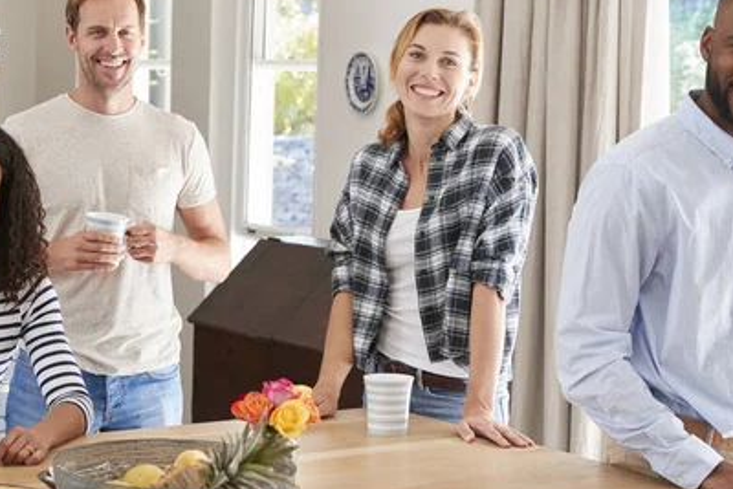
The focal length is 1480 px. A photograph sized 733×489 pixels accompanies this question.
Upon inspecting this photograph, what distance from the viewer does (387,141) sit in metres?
2.90

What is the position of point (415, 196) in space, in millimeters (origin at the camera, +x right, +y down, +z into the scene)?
(93, -91, 2813)

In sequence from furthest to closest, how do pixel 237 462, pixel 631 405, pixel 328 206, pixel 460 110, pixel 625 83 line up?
1. pixel 328 206
2. pixel 625 83
3. pixel 460 110
4. pixel 631 405
5. pixel 237 462

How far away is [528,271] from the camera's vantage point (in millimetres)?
4627

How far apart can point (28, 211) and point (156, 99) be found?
188 inches

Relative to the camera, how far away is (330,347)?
111 inches

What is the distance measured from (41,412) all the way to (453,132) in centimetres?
97

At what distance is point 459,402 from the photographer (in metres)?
2.78

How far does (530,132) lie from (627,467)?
2.37 meters

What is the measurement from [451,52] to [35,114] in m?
0.91

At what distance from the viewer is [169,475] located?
1.84m

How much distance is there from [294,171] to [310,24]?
2.08 ft

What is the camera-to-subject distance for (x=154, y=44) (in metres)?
7.30

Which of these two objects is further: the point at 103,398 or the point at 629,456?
the point at 103,398

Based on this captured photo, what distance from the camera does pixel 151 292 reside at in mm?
3075

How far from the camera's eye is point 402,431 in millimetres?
2523

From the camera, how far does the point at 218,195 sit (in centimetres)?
657

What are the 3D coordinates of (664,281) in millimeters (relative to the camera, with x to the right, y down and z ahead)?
(459, 56, 2280)

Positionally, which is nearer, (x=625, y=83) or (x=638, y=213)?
(x=638, y=213)

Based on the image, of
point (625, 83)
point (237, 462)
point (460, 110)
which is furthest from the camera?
point (625, 83)

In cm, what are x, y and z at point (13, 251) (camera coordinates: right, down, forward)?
(-61, 1, 255)

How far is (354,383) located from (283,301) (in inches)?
26.6

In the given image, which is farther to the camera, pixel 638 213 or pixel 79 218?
pixel 79 218
